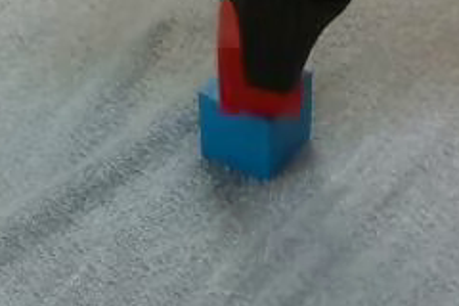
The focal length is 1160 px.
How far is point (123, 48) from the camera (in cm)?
62.1
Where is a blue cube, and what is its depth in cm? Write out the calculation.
Pixel: (251, 146)
Endpoints: (202, 131), (311, 123)
Apparent size = √((311 - 202)² + (131 - 123)²) = 109 px
Real size ≈ 5.2 cm
Depth = focal length × real size / apparent size = 1160 × 5.2 / 109 = 55.3 cm
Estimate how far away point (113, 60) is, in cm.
61.5
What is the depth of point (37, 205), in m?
0.545
